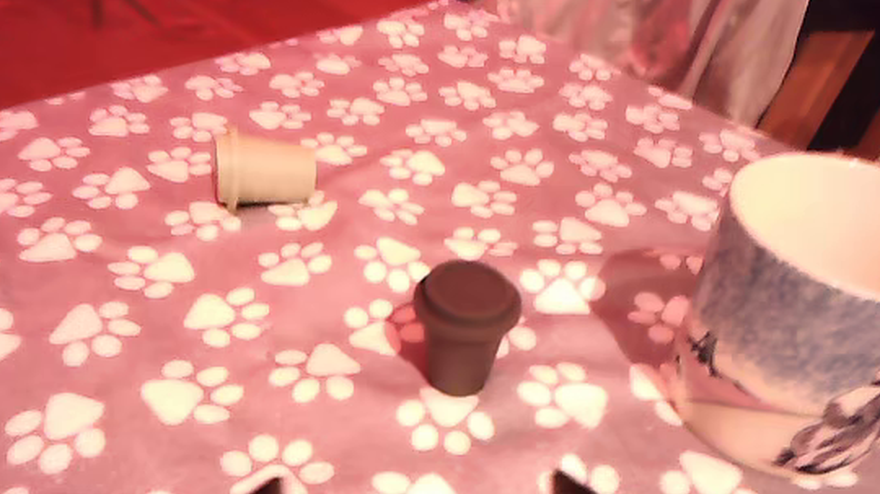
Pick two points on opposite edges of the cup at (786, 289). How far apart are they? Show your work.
Physical size ~ 10.5 cm
Endpoints: (786, 154), (786, 473)
Apparent size = 473 - 154 = 319 px
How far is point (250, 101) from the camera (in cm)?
41.5
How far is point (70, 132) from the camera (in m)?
0.376
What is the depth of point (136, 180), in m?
0.348
